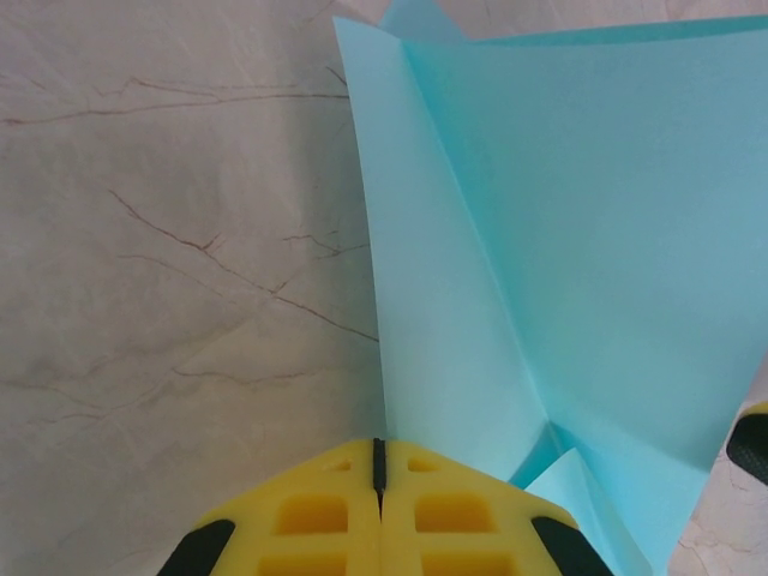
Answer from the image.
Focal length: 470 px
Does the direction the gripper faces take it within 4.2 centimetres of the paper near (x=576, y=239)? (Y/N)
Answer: N
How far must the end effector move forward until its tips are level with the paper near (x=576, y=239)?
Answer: Roughly 0.6 inches
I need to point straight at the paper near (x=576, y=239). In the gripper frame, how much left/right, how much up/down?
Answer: 1.4 inches right / 1.7 inches up
